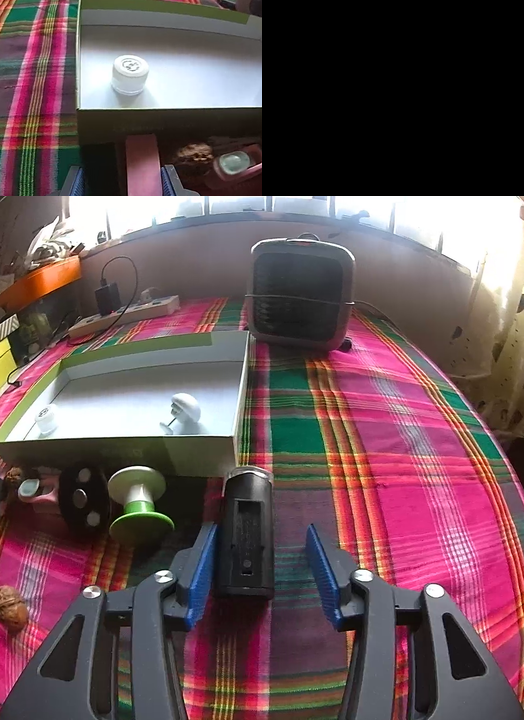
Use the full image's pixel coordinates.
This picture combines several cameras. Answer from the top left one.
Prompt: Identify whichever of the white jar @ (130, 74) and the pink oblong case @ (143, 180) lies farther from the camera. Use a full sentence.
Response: Looking at the white jar @ (130, 74) and the pink oblong case @ (143, 180), the one further back is the white jar.

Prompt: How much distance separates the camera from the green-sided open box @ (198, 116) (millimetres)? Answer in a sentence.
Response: The camera's distance to the green-sided open box @ (198, 116) comes out to 135 millimeters.

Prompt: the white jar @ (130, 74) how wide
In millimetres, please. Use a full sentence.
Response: A gripper closing on the white jar @ (130, 74) needs an opening of about 25 millimeters.

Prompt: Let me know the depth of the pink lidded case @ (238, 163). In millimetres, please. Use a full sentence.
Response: The z-distance from the camera to the pink lidded case @ (238, 163) is 126 millimeters.

